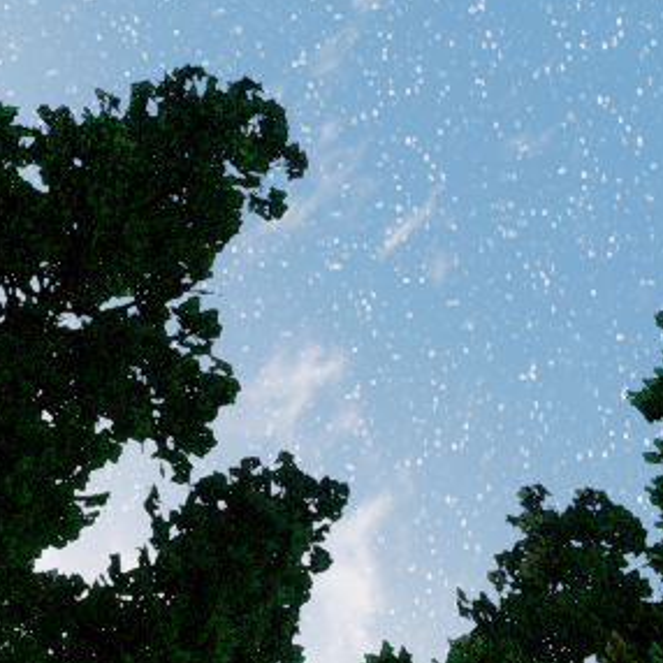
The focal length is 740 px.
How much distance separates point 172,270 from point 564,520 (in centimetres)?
4625

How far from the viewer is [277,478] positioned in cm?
4969

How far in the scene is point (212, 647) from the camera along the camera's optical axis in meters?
23.6

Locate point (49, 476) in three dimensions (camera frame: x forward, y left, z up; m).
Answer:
(22.78, 8.89, -4.48)

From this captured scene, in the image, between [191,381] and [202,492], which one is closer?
[202,492]

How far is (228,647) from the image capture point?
26311 millimetres

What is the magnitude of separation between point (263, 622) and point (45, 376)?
65.8 feet

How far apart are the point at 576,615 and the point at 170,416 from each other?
34352mm

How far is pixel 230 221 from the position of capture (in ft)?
139

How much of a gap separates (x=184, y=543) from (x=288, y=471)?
2430cm

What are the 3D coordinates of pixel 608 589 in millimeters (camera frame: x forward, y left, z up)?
(55269, -17405, -16444)

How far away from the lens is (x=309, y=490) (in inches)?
1938

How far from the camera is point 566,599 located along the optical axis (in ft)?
185

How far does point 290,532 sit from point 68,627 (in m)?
8.07

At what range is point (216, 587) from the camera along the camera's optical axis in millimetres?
25341

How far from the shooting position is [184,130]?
3840 cm

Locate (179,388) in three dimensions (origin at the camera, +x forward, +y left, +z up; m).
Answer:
(30.22, 6.37, -2.24)

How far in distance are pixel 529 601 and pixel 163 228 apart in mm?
39262

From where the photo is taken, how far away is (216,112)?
36383 mm
